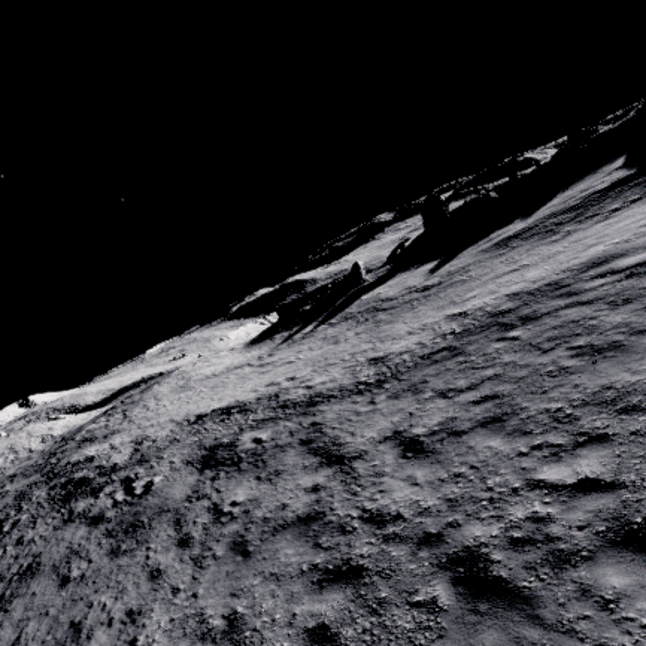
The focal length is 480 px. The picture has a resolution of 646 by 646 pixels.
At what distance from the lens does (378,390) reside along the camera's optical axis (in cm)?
1457

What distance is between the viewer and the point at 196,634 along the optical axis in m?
7.74

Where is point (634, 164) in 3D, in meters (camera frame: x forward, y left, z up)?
(29.21, -18.84, 9.44)

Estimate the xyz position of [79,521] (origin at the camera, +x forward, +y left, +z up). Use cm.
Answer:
(1626, 843, -692)

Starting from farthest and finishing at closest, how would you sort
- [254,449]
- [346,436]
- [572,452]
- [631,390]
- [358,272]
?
1. [358,272]
2. [254,449]
3. [346,436]
4. [631,390]
5. [572,452]

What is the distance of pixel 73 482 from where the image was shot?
21.2m

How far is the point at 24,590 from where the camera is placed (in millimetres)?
13187

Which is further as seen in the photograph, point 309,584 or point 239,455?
point 239,455

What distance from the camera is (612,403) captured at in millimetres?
7511

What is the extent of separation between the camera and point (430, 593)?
587 centimetres

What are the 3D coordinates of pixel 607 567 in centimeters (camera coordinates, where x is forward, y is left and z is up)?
(487, -302, -261)

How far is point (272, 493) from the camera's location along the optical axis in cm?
1126

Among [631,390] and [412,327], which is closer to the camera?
[631,390]

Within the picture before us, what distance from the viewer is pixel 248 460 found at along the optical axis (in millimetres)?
14282

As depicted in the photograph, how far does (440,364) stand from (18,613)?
13.1 metres

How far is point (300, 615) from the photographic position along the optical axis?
268 inches

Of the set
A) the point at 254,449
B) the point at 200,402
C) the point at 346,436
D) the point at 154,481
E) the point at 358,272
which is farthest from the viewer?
the point at 358,272

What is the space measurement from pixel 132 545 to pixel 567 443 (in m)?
11.2

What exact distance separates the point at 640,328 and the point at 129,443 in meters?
22.5

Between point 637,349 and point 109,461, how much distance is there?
21477mm

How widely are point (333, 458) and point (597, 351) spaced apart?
621cm

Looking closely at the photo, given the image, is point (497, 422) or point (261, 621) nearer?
point (261, 621)

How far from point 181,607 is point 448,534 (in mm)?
5465
